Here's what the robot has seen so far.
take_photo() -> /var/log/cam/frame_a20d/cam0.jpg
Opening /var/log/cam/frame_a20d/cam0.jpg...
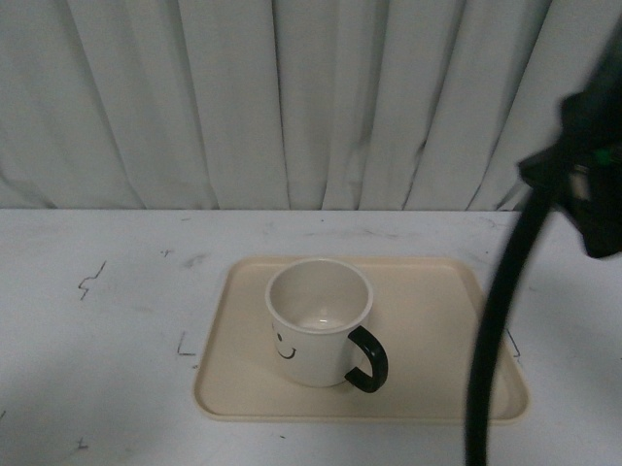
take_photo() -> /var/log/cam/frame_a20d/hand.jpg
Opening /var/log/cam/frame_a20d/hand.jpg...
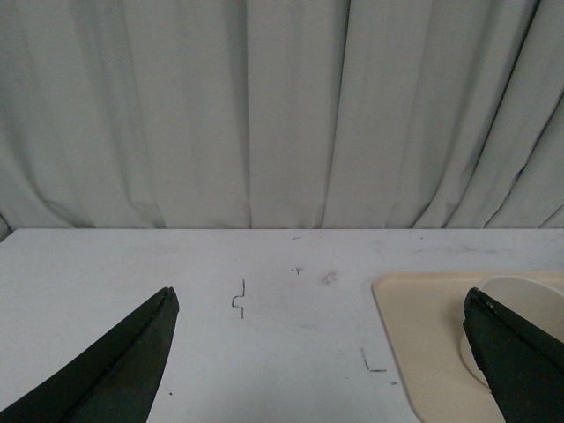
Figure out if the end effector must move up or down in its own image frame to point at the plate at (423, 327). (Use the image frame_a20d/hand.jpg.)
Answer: Down.
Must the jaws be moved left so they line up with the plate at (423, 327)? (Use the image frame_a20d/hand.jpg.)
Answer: No.
